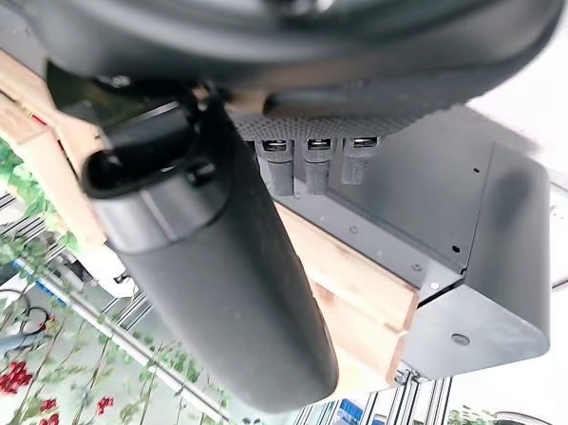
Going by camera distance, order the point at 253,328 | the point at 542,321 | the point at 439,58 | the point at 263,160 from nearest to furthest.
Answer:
the point at 439,58, the point at 253,328, the point at 263,160, the point at 542,321

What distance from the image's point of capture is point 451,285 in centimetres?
36.6

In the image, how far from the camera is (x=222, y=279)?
6.3 cm

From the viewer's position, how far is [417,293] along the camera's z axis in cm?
39.7

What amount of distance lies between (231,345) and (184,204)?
0.039m

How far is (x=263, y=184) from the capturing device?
73mm

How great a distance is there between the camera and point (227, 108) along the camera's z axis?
0.066 metres

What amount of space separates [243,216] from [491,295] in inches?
15.70

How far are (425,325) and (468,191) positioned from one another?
0.723 feet

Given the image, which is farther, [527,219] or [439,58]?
[527,219]

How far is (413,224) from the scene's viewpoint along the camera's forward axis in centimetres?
39.0

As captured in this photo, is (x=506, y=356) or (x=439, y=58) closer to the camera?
(x=439, y=58)

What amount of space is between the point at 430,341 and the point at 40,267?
1.413 meters

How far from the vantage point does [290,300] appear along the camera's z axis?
7.5 centimetres

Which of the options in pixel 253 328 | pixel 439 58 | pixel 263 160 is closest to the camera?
pixel 439 58

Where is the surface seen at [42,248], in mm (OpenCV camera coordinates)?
(-998, 147, 1155)

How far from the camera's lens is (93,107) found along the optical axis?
5.3cm

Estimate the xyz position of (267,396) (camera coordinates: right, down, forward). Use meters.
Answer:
(-0.005, 0.053, 0.080)

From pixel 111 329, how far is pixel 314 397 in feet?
4.632

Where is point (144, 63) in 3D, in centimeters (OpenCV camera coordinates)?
(-2.4, -2.5, 4.9)

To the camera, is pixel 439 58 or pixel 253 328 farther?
pixel 253 328

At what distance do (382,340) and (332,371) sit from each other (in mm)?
300

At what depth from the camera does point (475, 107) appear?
0.548 meters
